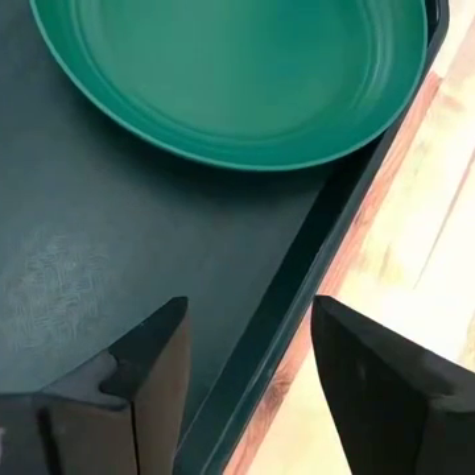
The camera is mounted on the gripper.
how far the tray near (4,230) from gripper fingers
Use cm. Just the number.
18.4
